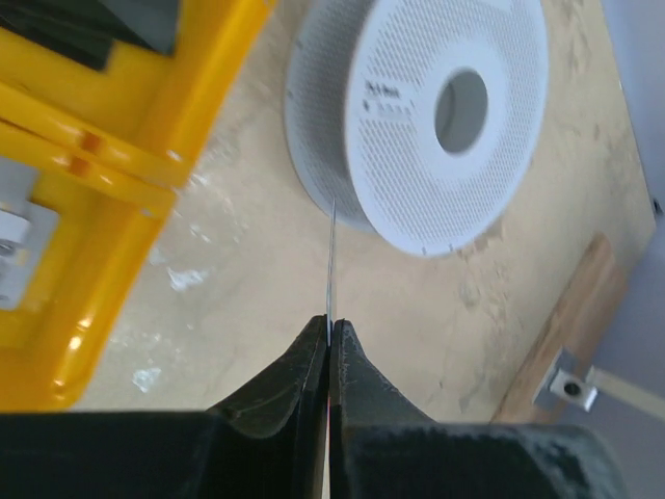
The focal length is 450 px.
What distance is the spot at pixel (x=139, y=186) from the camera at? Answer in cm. 18.2 cm
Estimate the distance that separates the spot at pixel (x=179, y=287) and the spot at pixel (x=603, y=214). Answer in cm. 62.9 cm
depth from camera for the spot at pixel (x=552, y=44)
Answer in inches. 17.2 in
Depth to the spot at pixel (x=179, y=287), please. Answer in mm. 284 mm
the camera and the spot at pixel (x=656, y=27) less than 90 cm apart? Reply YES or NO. YES
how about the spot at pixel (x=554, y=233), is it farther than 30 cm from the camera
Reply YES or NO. YES
